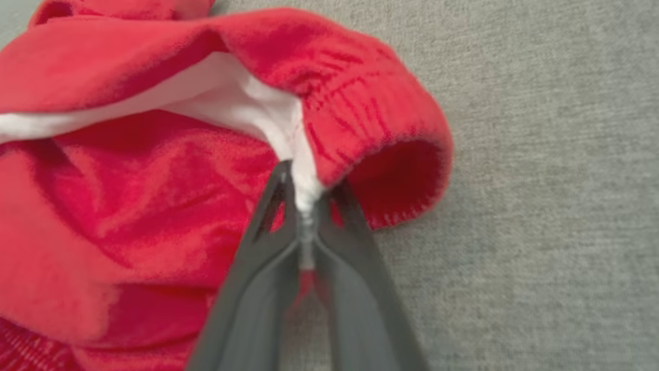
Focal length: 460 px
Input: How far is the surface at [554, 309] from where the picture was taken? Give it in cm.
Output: 10.8 centimetres
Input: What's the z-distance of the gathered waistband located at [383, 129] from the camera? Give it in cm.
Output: 8.9 centimetres
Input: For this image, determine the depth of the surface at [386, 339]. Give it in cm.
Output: 6.4 centimetres
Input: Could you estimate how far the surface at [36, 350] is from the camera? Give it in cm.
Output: 12.8 centimetres
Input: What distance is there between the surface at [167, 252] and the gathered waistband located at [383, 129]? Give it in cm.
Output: 6.9 centimetres
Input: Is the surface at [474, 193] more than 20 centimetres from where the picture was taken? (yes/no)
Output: No
